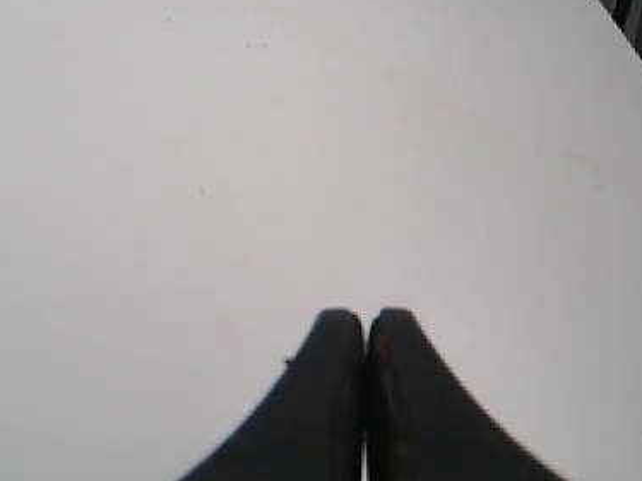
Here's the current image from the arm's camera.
Estimate how far pixel (113,356) lies from pixel (38,142) in the physical scene. Report lengths in mm.
Roughly 166 millimetres.
I'd like the distance from the camera to pixel (38,142). Report lengths in mm.
Around 467 millimetres.
I'd like the distance from the camera to pixel (630,281). Report lengths in mm.
Its depth is about 418 millimetres.
Work out how far pixel (353,413) is from the camera's viewpoint. Report lengths in mm.
The camera is 94 millimetres from pixel (353,413).
How far is pixel (637,322) from me, looking through this camera? Report lengths in mm.
Maybe 396 millimetres.
Checking: how far is pixel (113,356) from my camera right now? Report lengths in mm.
Pixel (113,356) sits about 356 millimetres away.
When you look at this picture and think about how far things are from the camera, which would you say is nearer, pixel (536,180) or pixel (309,65)?
Pretty sure it's pixel (536,180).
